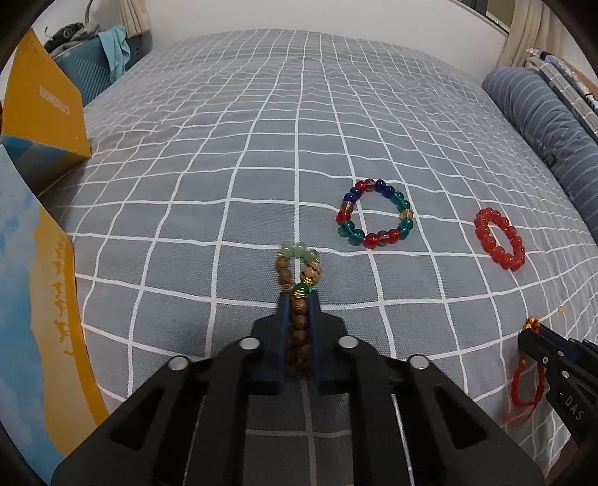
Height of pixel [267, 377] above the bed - 0.04 metres
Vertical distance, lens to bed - 0.12 metres
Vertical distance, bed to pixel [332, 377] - 0.04 metres
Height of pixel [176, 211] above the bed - 0.00 metres
